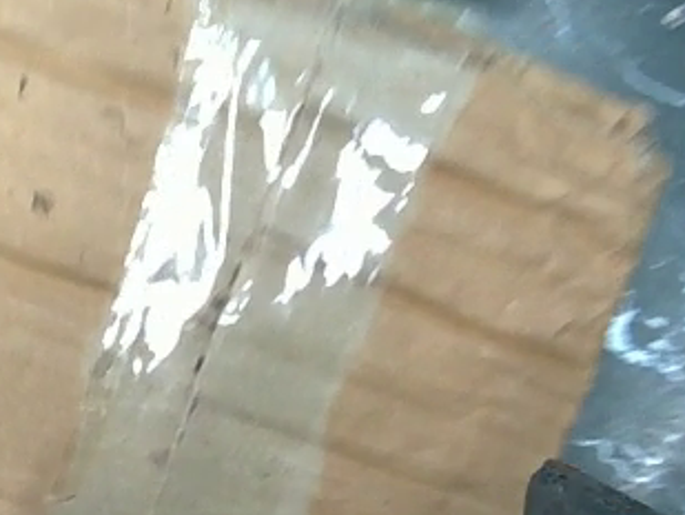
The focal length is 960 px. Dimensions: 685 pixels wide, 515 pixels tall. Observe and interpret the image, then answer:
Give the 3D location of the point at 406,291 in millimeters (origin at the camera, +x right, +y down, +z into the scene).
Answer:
(11, 6, 169)

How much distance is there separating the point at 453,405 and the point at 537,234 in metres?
0.033

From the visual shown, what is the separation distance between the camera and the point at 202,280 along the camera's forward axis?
169 millimetres

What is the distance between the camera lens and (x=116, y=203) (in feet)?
0.565

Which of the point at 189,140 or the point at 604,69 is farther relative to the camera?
the point at 604,69

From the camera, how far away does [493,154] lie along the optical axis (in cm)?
17.1

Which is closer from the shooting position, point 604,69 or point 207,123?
point 207,123

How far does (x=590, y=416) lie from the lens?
0.372m

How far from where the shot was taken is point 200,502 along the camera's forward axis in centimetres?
16.7

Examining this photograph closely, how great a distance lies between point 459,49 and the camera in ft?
0.569

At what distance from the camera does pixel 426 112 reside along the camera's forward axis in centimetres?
17.0

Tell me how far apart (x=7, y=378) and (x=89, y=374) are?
16 millimetres

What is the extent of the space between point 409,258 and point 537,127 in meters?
0.032

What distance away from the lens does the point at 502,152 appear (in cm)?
17.1

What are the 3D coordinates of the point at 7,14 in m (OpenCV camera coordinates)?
(-0.062, -0.044, 0.176)

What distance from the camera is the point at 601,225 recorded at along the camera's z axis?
174 mm

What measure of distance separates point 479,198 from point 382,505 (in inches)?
2.21

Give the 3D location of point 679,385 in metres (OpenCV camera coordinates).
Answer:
(0.126, 0.049, 0.368)
